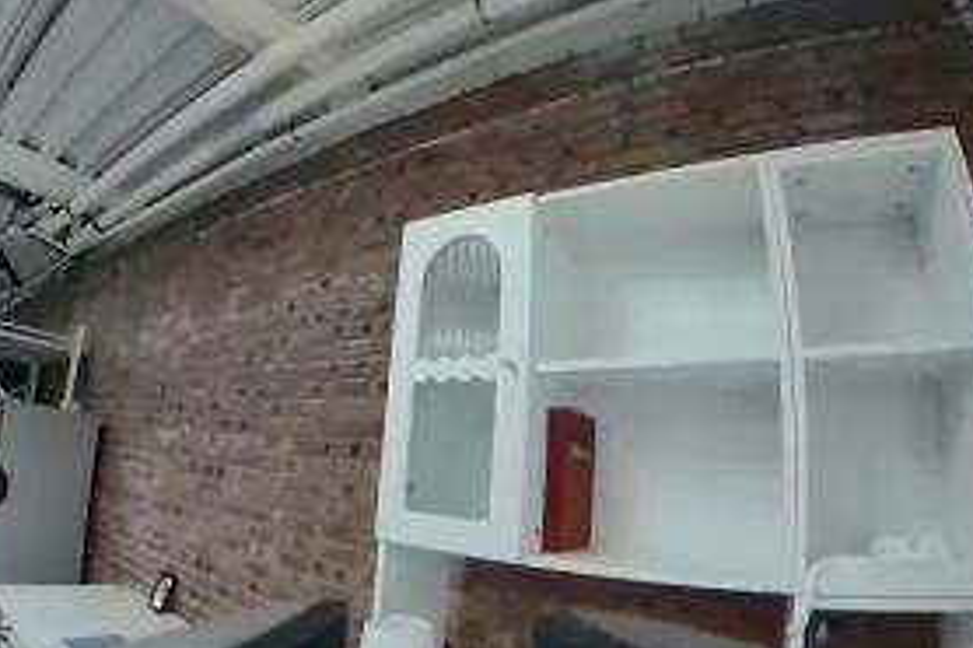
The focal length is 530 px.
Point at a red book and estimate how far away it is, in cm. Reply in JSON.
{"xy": [568, 481], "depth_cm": 90.9}
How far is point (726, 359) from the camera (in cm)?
72.4
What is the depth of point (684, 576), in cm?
68.1
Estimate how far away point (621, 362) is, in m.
0.81
